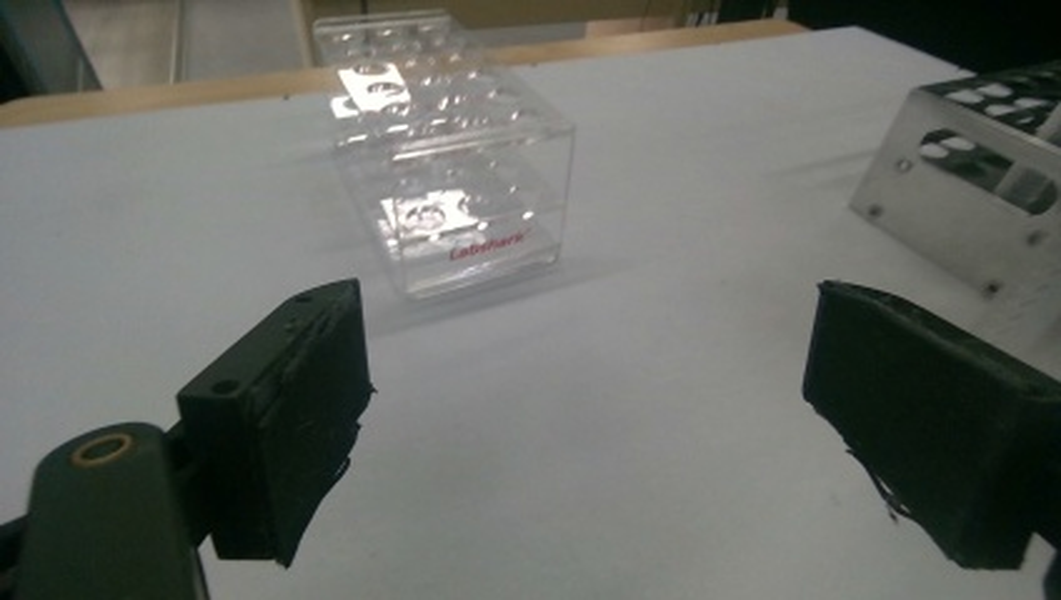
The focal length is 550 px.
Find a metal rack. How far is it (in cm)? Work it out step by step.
Position in the image: (977, 188)
Edges: (955, 78), (955, 276)
Size in pixels = 276 - 78 = 198 px
True size ≈ 10.5 cm
Distance = focal length × true size / size in pixels = 550 × 10.5 / 198 = 29.2 cm
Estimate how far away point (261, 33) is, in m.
2.368
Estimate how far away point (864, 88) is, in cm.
46.8
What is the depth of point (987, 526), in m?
0.068
